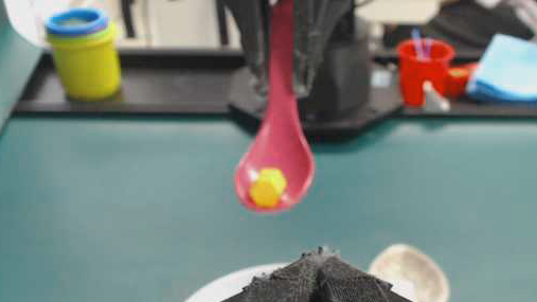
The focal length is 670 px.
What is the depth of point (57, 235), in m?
0.574
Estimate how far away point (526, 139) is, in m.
0.720
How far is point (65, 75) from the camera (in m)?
0.765
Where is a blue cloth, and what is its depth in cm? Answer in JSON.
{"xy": [531, 72], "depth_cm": 84.8}
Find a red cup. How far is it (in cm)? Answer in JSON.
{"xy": [425, 66], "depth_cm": 78.3}
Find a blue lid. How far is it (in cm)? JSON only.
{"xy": [60, 25], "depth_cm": 75.2}
